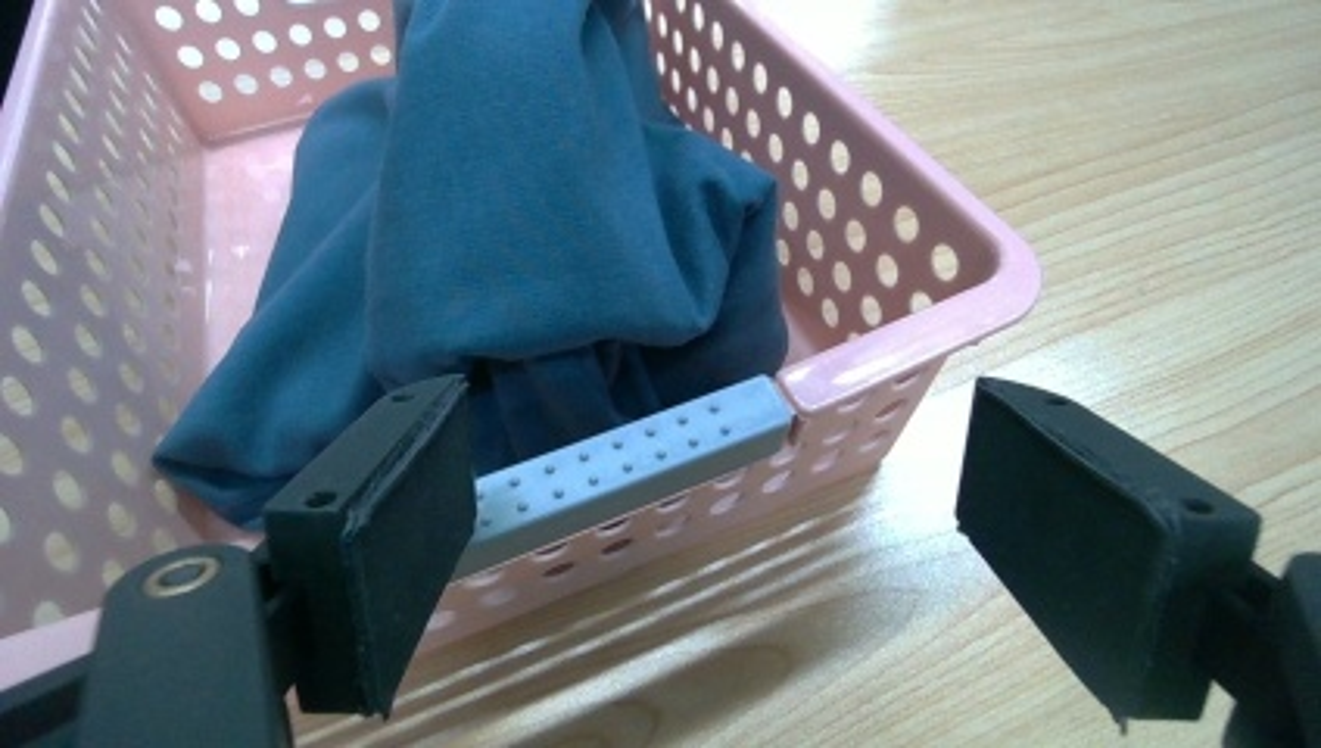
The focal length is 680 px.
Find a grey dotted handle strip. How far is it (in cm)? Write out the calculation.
Pixel: (599, 478)
Endpoints: (602, 437), (630, 510)
Apparent span = √((630 − 602)² + (510 − 437)²) = 78 px
True span ≈ 1.3 cm
Distance = focal length × true span ÷ apparent span = 680 × 1.3 ÷ 78 = 11.3 cm
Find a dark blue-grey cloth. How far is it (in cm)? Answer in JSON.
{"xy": [524, 244], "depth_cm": 12.7}
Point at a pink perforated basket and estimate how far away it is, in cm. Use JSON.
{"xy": [166, 88], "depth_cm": 28.8}
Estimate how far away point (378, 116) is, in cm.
23.7
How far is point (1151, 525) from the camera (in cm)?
6.4
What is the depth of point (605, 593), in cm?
18.4
